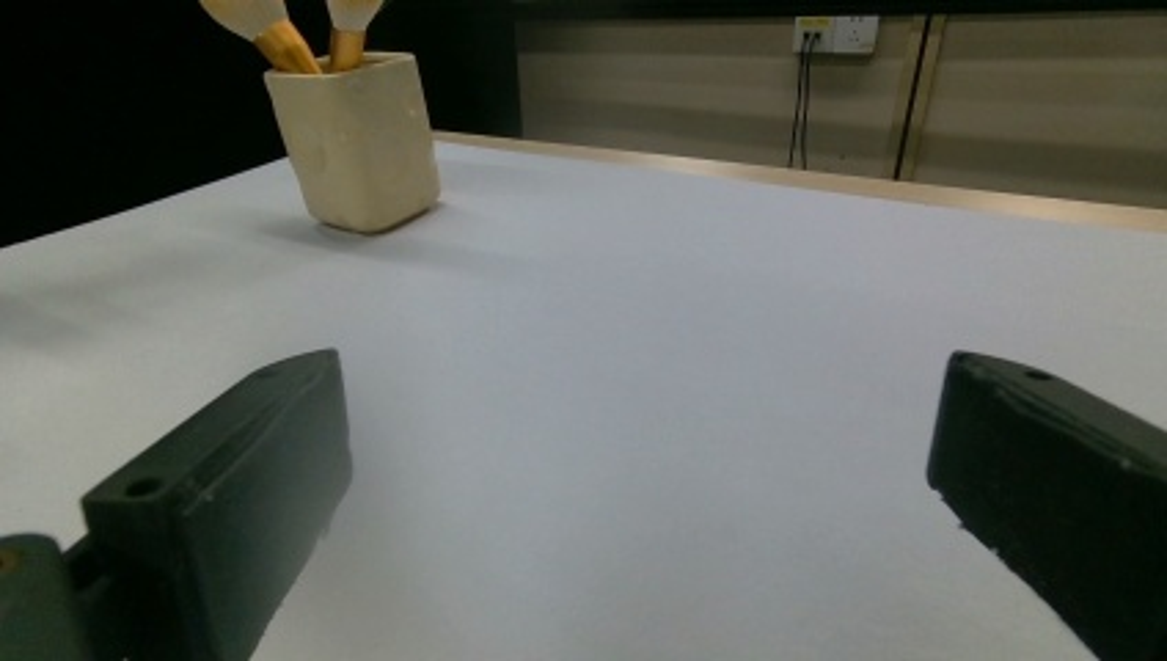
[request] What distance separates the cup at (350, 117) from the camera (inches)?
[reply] 14.9 in.
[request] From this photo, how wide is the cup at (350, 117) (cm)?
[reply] 9.9 cm.
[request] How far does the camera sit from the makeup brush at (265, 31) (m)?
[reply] 0.380 m.
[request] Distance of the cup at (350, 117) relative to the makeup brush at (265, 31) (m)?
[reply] 0.079 m.
